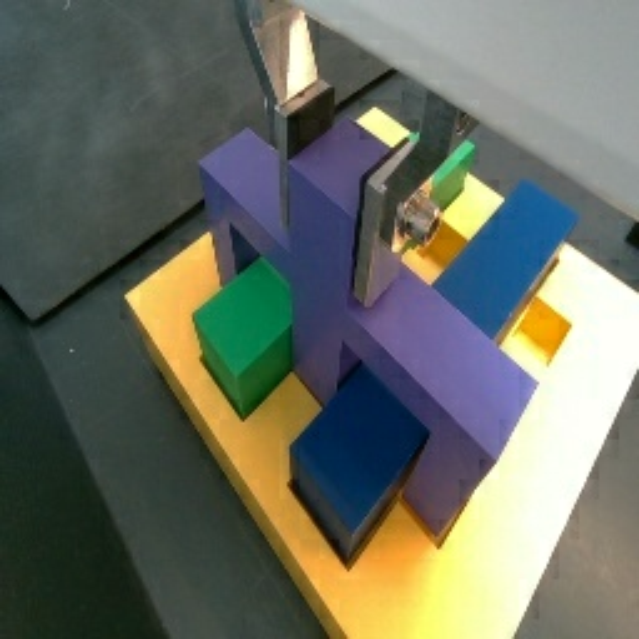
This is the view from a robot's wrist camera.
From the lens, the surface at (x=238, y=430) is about 0.194m away.
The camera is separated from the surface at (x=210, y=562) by 0.214m.
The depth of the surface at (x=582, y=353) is 0.215m.
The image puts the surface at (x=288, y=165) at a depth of 0.136m.
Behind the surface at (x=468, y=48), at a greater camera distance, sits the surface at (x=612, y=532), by 0.157m.
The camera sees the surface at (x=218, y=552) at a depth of 0.216m.
